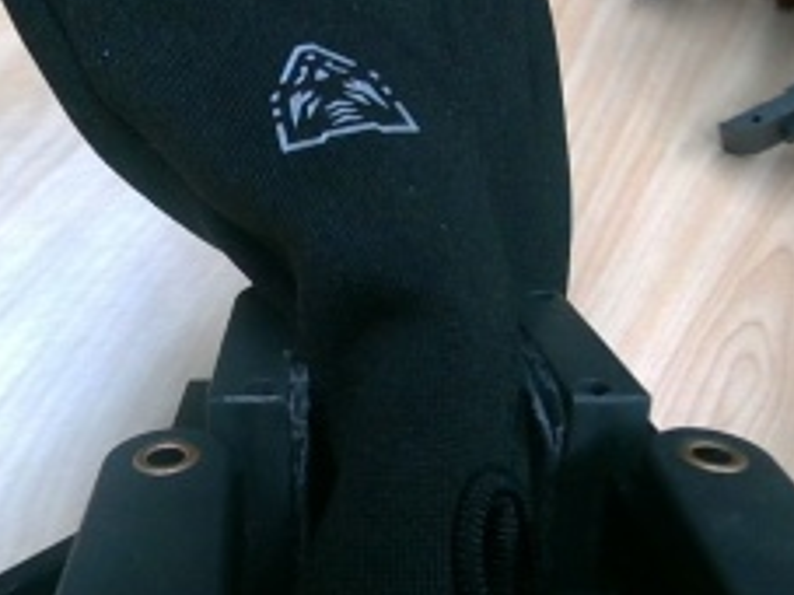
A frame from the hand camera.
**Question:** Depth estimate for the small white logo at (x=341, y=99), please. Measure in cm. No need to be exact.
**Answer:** 9

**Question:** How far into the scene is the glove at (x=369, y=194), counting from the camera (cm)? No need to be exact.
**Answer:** 9

